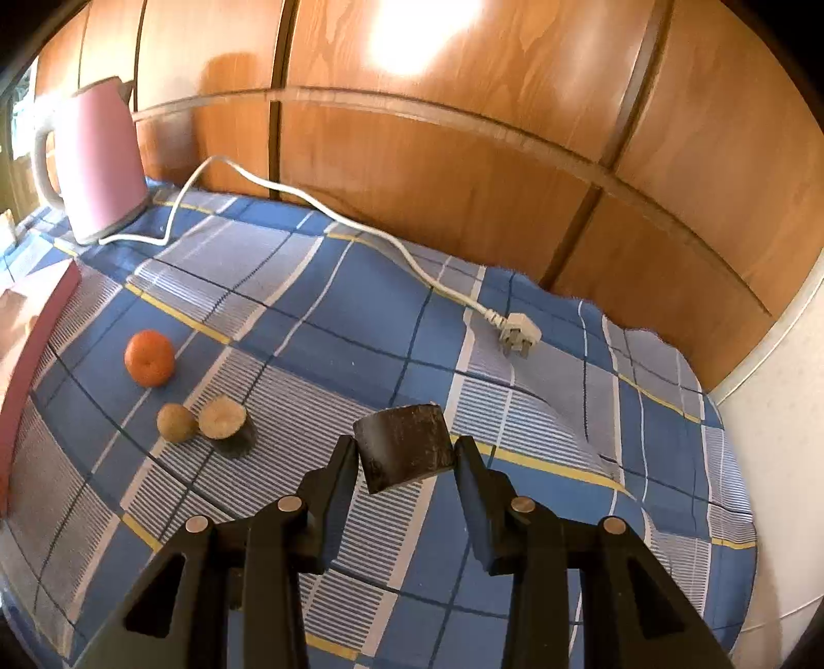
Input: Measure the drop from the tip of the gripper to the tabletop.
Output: 6.8 cm
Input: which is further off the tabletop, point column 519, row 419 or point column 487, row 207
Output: Point column 487, row 207
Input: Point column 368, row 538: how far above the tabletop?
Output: 0.0 cm
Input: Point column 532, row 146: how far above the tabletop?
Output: 15.0 cm
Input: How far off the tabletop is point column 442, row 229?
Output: 1.7 cm
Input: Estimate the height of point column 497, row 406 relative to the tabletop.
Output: 1.8 cm
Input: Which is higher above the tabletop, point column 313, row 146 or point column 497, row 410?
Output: Point column 313, row 146
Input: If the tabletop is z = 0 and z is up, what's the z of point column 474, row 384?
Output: 1.9 cm
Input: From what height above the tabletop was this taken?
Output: 19.0 cm
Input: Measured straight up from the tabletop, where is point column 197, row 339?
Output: 0.0 cm
